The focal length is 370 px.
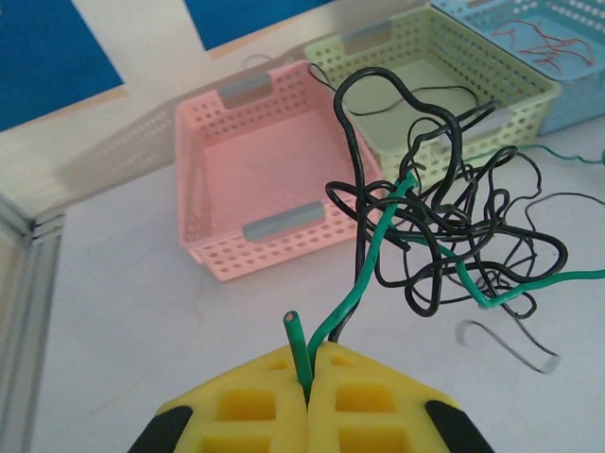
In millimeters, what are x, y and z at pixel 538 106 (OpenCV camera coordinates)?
(246, -126, 385)

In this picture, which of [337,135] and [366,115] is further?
[366,115]

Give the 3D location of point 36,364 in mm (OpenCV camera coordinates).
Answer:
(-305, 159, 420)

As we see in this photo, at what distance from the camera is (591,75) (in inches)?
15.10

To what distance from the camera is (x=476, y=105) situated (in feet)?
1.676

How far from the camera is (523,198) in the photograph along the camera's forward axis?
0.401 m

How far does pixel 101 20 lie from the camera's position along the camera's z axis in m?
0.468

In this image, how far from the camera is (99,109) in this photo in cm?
53.9

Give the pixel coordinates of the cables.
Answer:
[437,236]

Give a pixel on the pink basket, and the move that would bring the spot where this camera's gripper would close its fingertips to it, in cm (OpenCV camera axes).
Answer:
[227,253], offset (-7.8, -0.7, 28.1)

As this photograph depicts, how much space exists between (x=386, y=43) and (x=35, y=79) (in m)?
0.504

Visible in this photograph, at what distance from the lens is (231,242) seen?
359mm

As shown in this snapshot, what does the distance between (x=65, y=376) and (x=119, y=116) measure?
0.365m

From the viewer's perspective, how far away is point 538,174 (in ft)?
1.363

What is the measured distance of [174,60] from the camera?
1.736ft

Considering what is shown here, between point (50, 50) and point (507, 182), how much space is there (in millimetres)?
585

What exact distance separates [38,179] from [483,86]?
0.677 metres

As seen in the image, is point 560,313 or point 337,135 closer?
point 560,313

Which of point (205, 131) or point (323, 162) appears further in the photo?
point (205, 131)
